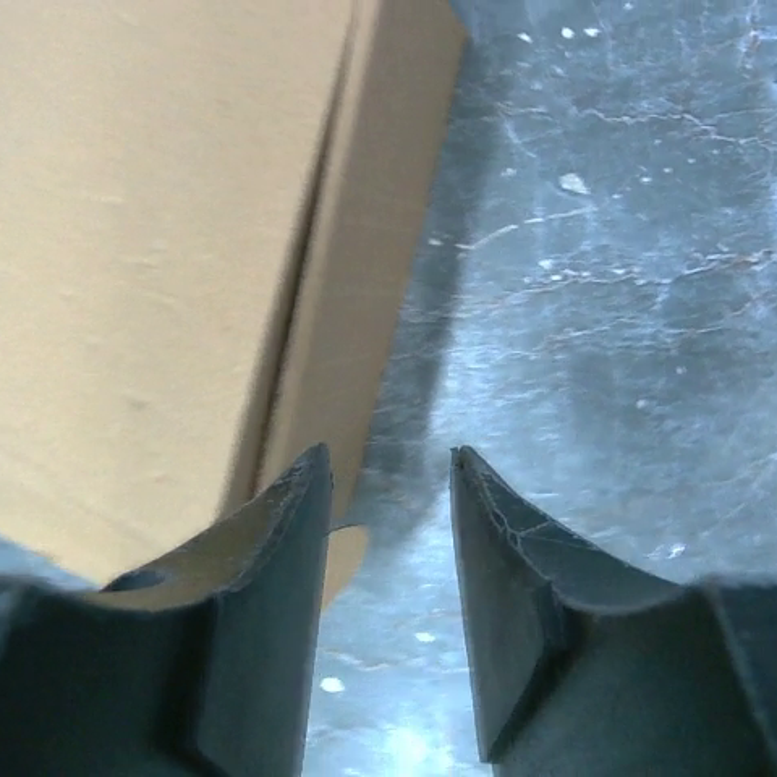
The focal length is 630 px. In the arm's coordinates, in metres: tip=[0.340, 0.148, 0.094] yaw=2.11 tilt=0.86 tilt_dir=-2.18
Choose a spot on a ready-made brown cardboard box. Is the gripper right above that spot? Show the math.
Ready-made brown cardboard box: at (154, 203)
Where the gripper would land: (491, 411)
Error right in the image ~ -0.080 m
Error up in the image ~ 0.067 m
Image right, in the arm's axes = (cos(yaw), sin(yaw)) = (cos(2.11), sin(2.11)) = (-0.513, 0.858)
Image up, in the arm's axes = (-sin(yaw), cos(yaw)) = (-0.858, -0.513)
Move = error right * image right + error up * image up = -0.080 * (-0.513, 0.858) + 0.067 * (-0.858, -0.513) = (-0.016, -0.103) m
New position = tip + move = (0.340, 0.148) + (-0.016, -0.103) = (0.324, 0.045) m
Distance to move = sqrt((-0.016)**2 + (-0.103)**2) = 0.104 m
Lined up (within 0.02 m)? 0.104 >= 0.02, so no
